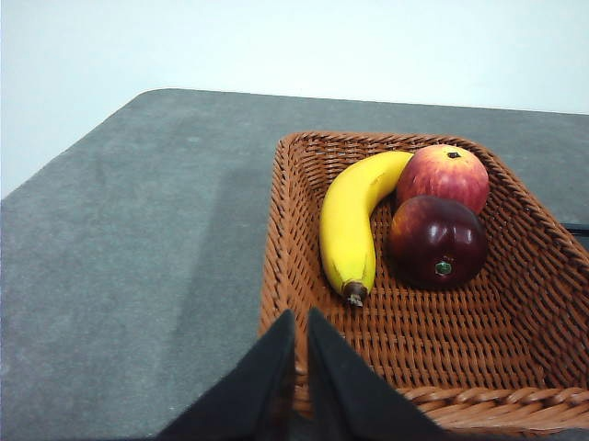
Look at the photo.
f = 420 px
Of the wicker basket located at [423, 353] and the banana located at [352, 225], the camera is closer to the wicker basket.
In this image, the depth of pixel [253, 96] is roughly 68.9 cm.
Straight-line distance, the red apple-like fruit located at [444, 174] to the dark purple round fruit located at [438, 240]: 6.9 cm.
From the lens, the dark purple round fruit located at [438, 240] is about 26.6 cm away.
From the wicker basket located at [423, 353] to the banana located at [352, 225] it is 9.2 cm.
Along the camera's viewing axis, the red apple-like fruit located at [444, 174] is 31.2 cm out.
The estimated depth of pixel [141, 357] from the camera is 24.5 cm.
